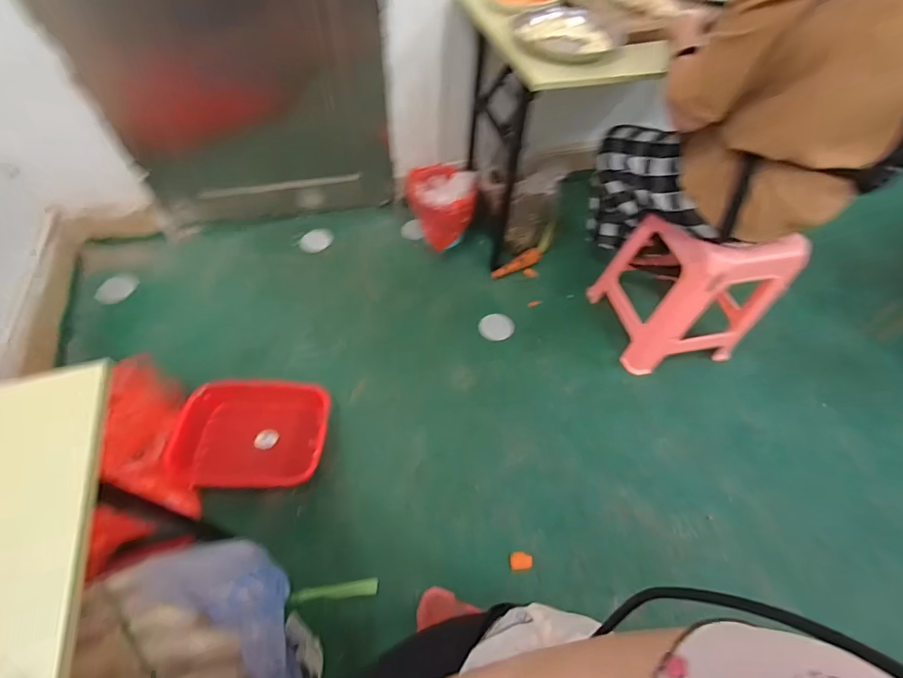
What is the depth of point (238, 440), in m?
1.061
